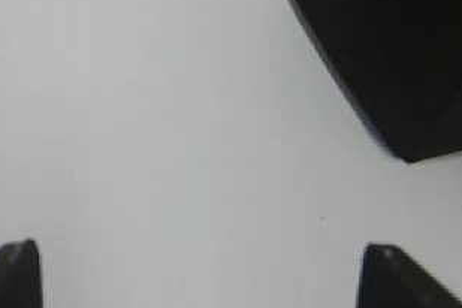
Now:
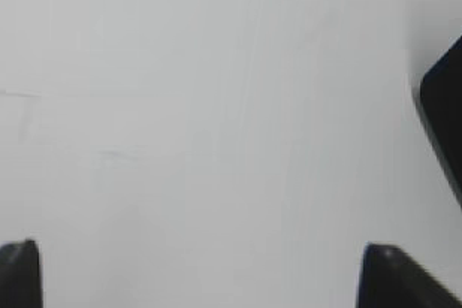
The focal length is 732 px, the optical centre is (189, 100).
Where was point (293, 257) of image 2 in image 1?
[190, 179]
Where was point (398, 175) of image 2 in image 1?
[281, 75]
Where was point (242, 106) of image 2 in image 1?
[115, 33]
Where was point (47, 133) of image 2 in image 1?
out of view
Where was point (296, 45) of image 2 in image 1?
out of view
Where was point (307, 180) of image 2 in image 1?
[192, 97]
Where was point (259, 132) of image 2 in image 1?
[136, 57]
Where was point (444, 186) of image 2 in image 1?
[326, 77]
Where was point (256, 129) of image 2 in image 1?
[133, 54]
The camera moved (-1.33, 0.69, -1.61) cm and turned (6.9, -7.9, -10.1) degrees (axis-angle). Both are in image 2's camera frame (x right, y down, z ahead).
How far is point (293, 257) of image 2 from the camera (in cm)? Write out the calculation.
In image 1: (190, 179)
Lens distortion: small
Corrected for the turn = (190, 179) rotated by (-6.9, 7.9, 10.1) degrees = (270, 279)
Shift in x = 270 - 293 = -23 px
Pixels from centre = 270 - 189 = 81 px
Depth = (focal length * move right - pixels from centre * move ahead) / shift = (732 * (-1.33) - 81 * (-1.61)) / (-23) = (-973.56 - (-130.41)) / (-23) = -843.15 / (-23) = 36.7 cm
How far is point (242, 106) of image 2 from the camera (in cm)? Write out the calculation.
In image 1: (115, 33)
Lens distortion: small
Corrected for the turn = (115, 33) rotated by (-6.9, 7.9, 10.1) degrees = (221, 118)
Shift in x = 221 - 242 = -21 px
Pixels from centre = 221 - 189 = 32 px
Depth = (focal length * move right - pixels from centre * move ahead) / shift = (732 * (-1.33) - 32 * (-1.61)) / (-21) = (-973.56 - (-51.52)) / (-21) = -922.04 / (-21) = 43.9 cm
